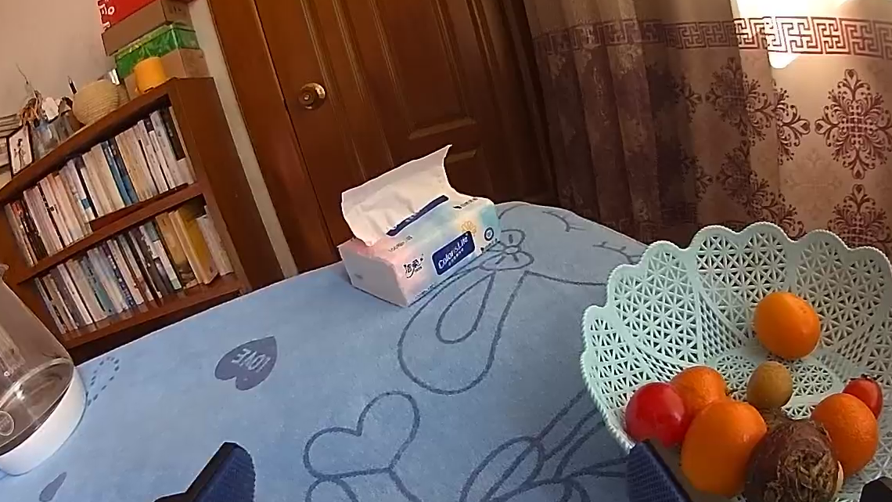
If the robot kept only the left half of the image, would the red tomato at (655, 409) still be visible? no
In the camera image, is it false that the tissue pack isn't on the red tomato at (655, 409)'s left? yes
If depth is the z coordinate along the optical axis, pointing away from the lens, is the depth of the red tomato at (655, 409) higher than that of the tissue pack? no
